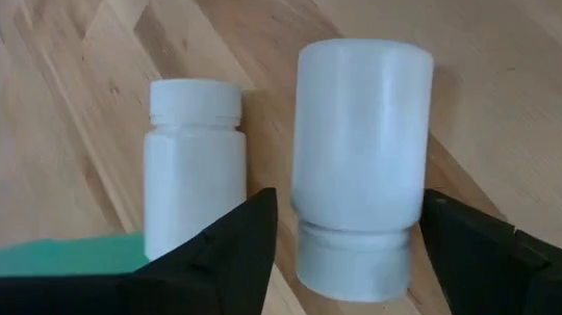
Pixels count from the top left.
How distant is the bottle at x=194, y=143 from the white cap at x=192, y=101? About 1.6 centimeters
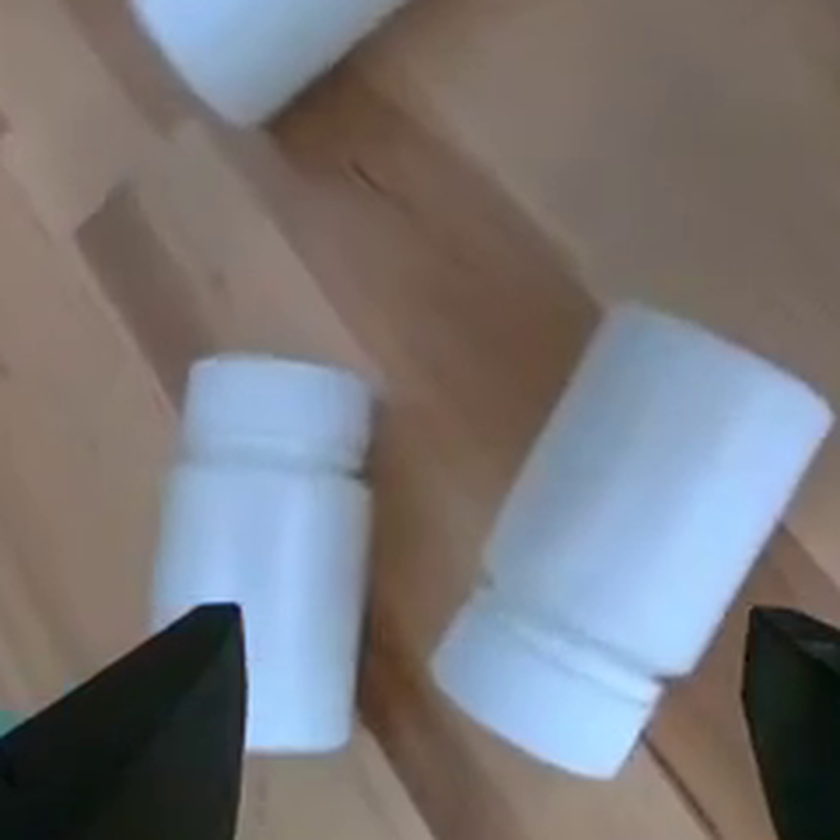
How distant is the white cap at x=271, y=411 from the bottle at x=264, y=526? About 2.1 centimeters
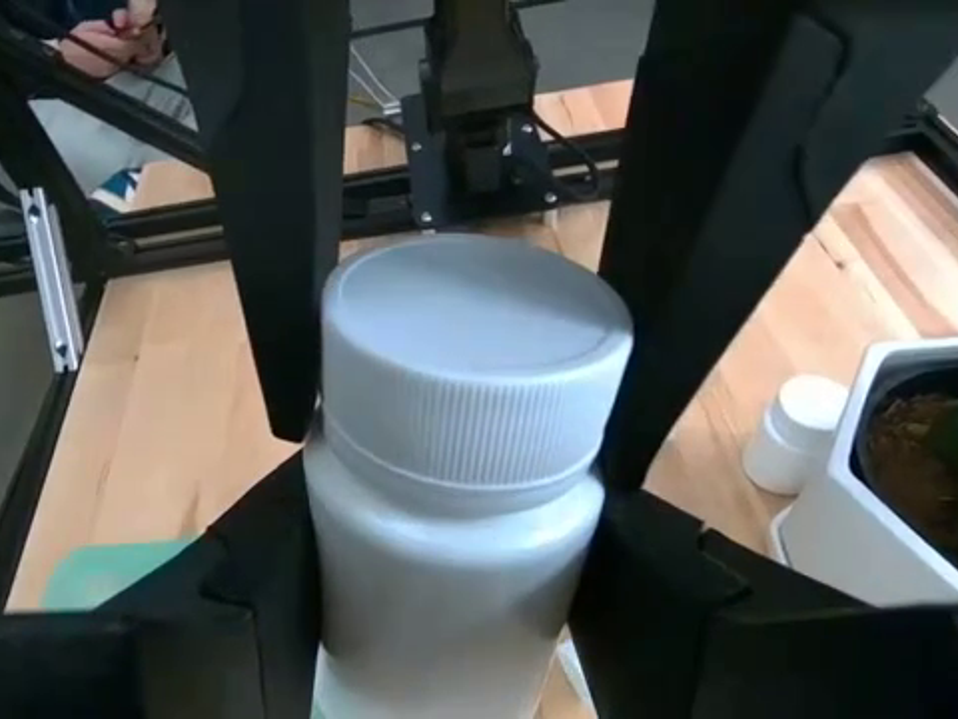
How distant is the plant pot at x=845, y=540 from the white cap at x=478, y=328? About 27.4 centimeters
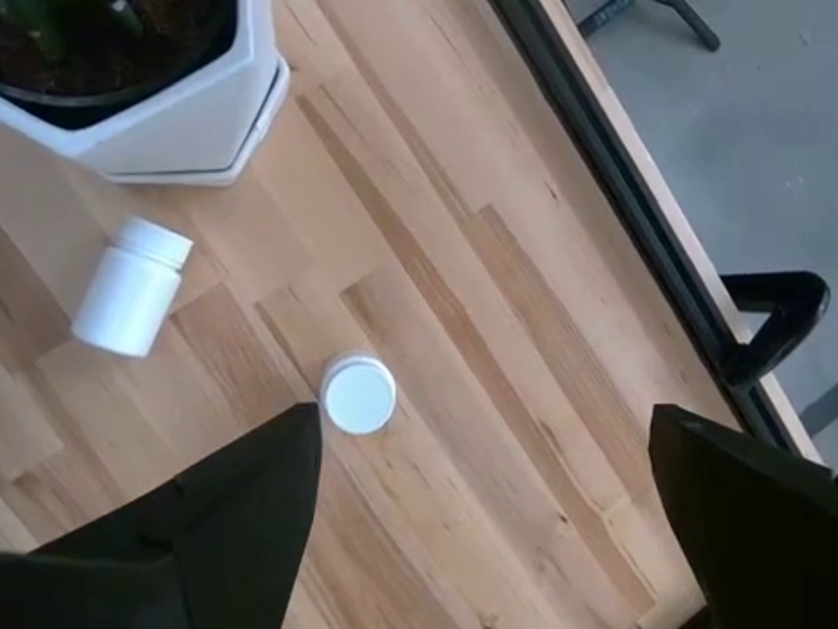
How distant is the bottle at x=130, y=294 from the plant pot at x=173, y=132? About 9.9 centimeters
